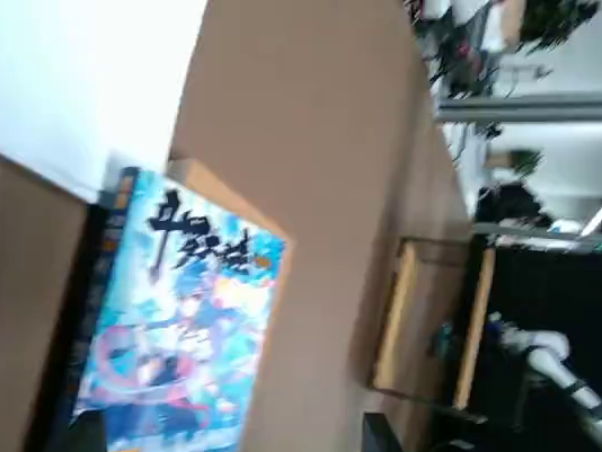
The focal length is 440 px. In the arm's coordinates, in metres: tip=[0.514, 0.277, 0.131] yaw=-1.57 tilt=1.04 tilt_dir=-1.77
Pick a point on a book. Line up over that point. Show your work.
Book: at (178, 372)
Going straight down, the gripper lands at: (32, 341)
Offset right in the picture ≈ 0.066 m
Offset up in the picture ≈ -0.039 m
Picture right, in the arm's axes = (cos(yaw), sin(yaw)) = (cos(-1.57), sin(-1.57)) = (0.001, -1.000)
Picture up, in the arm's axes = (-sin(yaw), cos(yaw)) = (1.000, 0.001)
Move = offset right · picture right + offset up · picture up = 0.066 · (0.001, -1.000) + (-0.039) · (1.000, 0.001) = (-0.039, -0.066) m
Goal = tip + move = (0.514, 0.277) + (-0.039, -0.066) = (0.475, 0.211) m
Length of the move = √((-0.039)² + (-0.066)²) = 0.077 m
Lined up before moving (within 0.02 m)? 0.077 ≥ 0.02, so no
